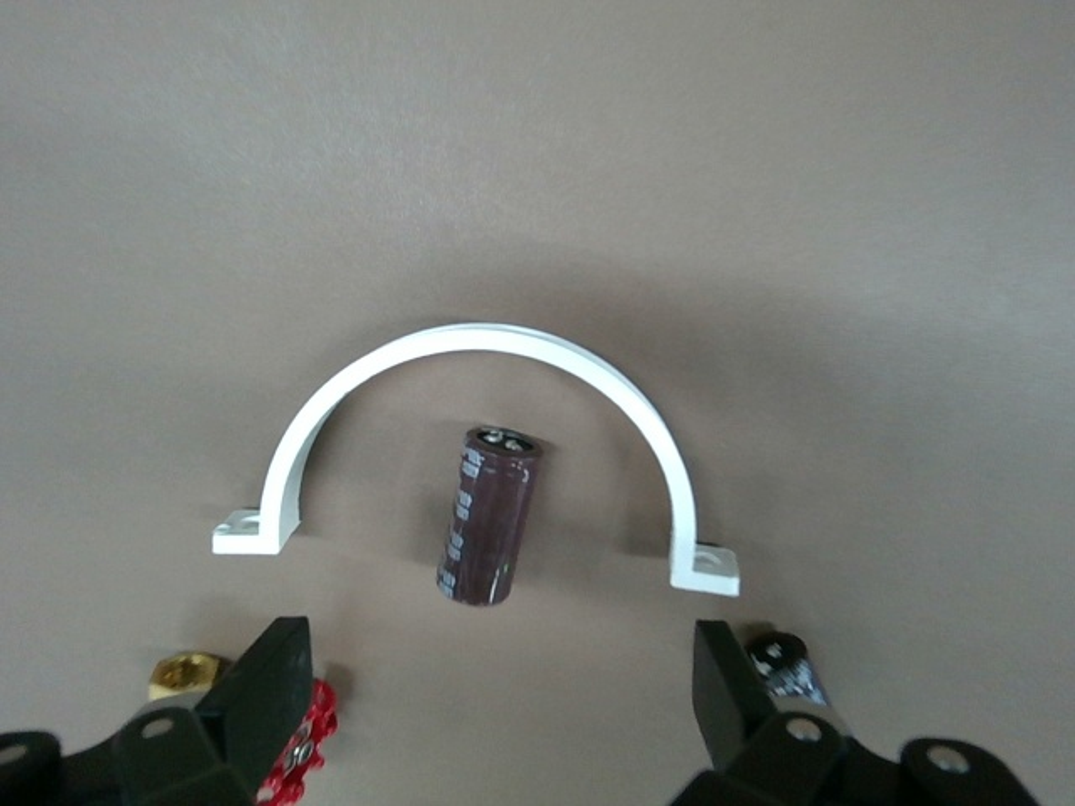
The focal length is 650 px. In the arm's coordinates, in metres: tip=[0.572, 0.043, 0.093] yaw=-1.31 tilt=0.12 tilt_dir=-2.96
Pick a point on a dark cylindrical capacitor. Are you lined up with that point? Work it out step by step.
Dark cylindrical capacitor: pixel (489, 512)
Spot straight below the gripper: (516, 537)
Error right in the picture ~ -0.010 m
Error up in the picture ~ 0.011 m
Picture right, in the arm's axes = (cos(yaw), sin(yaw)) = (cos(-1.31), sin(-1.31)) = (0.258, -0.966)
Picture up, in the arm's axes = (-sin(yaw), cos(yaw)) = (0.966, 0.258)
Move = error right * picture right + error up * picture up = -0.010 * (0.258, -0.966) + 0.011 * (0.966, 0.258) = (0.008, 0.012) m
Target = tip + move = (0.572, 0.043) + (0.008, 0.012) = (0.580, 0.055) m
Distance to move = sqrt(0.008**2 + 0.012**2) = 0.014 m
Lined up (within 0.02 m)? 0.014 < 0.02, so yes
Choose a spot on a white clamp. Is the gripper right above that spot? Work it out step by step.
White clamp: pixel (496, 338)
Spot straight below the gripper: (516, 537)
Error right in the picture ~ -0.005 m
Error up in the picture ~ 0.073 m
Picture right, in the arm's axes = (cos(yaw), sin(yaw)) = (cos(-1.31), sin(-1.31)) = (0.258, -0.966)
Picture up, in the arm's axes = (-sin(yaw), cos(yaw)) = (0.966, 0.258)
Move = error right * picture right + error up * picture up = -0.005 * (0.258, -0.966) + 0.073 * (0.966, 0.258) = (0.069, 0.024) m
Target = tip + move = (0.572, 0.043) + (0.069, 0.024) = (0.641, 0.067) m
Distance to move = sqrt(0.069**2 + 0.024**2) = 0.073 m
Lined up (within 0.02 m)? 0.073 >= 0.02, so no
